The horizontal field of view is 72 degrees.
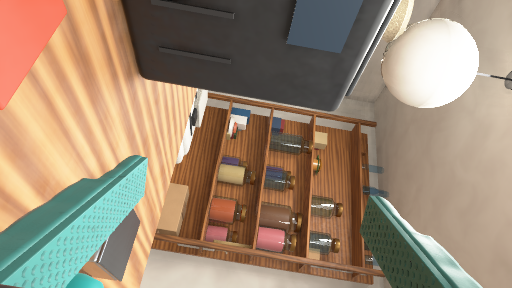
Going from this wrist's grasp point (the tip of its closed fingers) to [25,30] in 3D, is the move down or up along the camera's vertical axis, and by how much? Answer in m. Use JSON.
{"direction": "up", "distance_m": 0.119}

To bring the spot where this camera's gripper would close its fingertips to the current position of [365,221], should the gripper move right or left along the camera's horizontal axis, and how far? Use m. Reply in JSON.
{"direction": "right", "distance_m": 0.063}

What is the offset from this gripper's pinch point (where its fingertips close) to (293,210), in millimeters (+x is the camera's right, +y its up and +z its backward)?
(459, -784, -4098)

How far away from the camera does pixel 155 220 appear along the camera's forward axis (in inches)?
43.95

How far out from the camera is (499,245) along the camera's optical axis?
8.132 feet

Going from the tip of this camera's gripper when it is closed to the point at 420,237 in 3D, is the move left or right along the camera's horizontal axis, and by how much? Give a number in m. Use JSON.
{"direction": "right", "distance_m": 0.074}

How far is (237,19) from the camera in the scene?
22.00 inches

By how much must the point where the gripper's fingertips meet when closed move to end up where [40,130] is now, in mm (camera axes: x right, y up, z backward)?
(-256, 46, -212)

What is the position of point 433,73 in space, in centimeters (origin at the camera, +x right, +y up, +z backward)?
(117.1, 46.5, -232.1)

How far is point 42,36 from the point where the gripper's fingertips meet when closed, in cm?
23.7

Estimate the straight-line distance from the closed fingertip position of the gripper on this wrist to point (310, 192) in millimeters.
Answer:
3982

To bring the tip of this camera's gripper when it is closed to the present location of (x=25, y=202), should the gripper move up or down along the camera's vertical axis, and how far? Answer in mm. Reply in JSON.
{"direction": "down", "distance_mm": 39}

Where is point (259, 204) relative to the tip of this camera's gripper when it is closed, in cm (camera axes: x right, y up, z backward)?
(3.9, -65.0, -374.8)

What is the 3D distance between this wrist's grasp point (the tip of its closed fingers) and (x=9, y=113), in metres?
0.301

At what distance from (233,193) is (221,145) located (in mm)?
610

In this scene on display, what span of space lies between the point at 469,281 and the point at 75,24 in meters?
0.495

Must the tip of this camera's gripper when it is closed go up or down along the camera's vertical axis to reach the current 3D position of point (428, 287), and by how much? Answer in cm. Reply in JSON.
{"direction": "down", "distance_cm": 2.3}

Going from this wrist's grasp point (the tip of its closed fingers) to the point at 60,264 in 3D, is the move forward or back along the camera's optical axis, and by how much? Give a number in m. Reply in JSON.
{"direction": "back", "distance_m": 0.091}

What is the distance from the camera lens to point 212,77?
683 millimetres

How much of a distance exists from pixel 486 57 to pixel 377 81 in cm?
220.6
